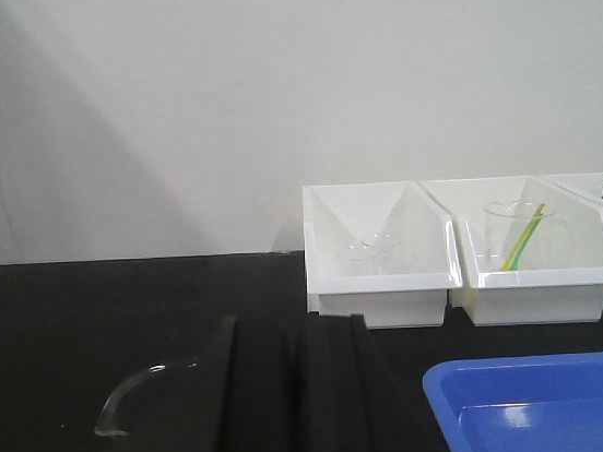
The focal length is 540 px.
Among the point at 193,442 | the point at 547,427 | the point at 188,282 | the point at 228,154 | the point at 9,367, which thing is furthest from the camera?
the point at 228,154

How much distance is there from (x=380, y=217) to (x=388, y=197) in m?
0.031

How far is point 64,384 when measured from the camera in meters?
0.493

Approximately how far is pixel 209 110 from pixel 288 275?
0.864 ft

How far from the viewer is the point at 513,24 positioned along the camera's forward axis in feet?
2.399

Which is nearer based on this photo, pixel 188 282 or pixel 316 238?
pixel 316 238

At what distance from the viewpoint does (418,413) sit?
0.431m

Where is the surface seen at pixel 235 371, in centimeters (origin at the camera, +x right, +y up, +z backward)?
(-1.2, -2.5, -9.3)

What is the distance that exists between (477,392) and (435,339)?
0.112 meters

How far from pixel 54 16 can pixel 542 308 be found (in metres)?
0.711

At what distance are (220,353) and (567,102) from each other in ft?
2.593

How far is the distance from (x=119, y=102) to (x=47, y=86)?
102 mm

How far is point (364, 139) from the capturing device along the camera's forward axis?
775 mm

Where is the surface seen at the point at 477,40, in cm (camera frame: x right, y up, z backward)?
(23.9, 25.2, -73.7)

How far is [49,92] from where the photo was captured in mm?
756

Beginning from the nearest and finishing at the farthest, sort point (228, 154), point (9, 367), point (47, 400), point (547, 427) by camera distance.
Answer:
1. point (547, 427)
2. point (47, 400)
3. point (9, 367)
4. point (228, 154)

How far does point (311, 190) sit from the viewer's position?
0.729 metres

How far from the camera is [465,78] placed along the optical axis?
75.1 centimetres

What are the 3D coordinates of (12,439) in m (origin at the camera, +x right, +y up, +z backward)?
(-0.227, -0.168, -0.422)

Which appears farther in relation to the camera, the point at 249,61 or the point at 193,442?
the point at 249,61

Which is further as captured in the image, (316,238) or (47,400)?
(316,238)

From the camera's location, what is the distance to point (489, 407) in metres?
0.428

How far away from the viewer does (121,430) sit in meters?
0.431
